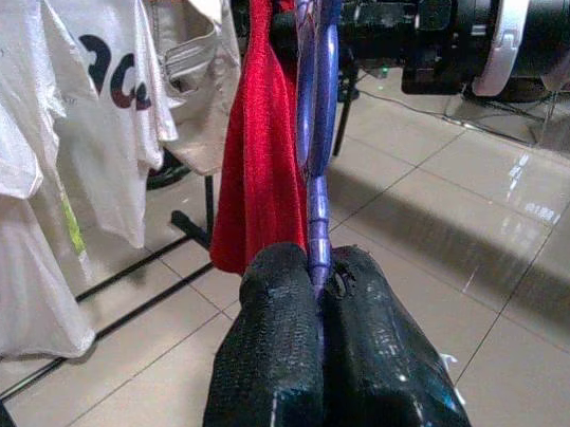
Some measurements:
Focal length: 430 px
the depth at point (31, 86)? 24.6 inches.
Going by depth from the camera, is point (320, 293) the nearer one relative to point (99, 351)? (Y/N) Y.
how far away is point (247, 101) from the camera in this shot 7.2 inches.
Of the two, point (26, 33) and point (360, 334), which one is farther back? Point (26, 33).
How far is point (31, 86) located from point (38, 152)? 3.9 inches.
